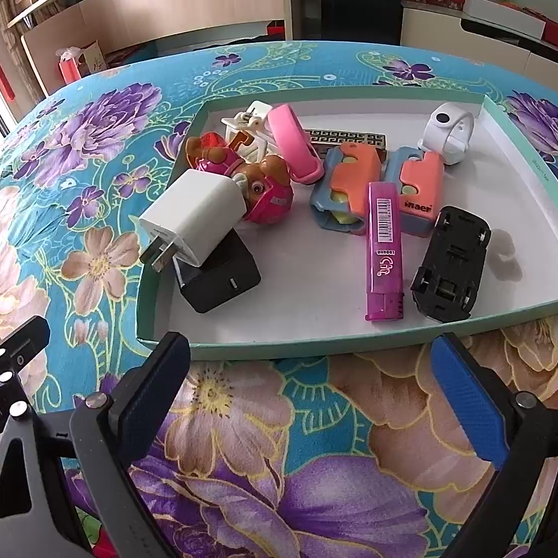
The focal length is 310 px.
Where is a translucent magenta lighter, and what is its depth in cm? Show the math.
Position in the image: (382, 251)
Edge pixels: (367, 251), (402, 251)
Apparent size = 402 − 367 = 35 px
Real size ≈ 1.9 cm
Depth = focal length × real size / apparent size = 310 × 1.9 / 35 = 16.8 cm
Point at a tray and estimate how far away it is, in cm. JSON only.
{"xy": [259, 349], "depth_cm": 13.5}
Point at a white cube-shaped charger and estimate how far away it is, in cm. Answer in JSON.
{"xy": [194, 218], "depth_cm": 13.8}
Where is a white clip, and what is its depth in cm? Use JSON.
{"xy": [249, 120], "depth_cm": 20.9}
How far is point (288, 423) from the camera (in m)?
0.135
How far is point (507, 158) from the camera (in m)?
0.242
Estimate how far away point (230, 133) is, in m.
0.228
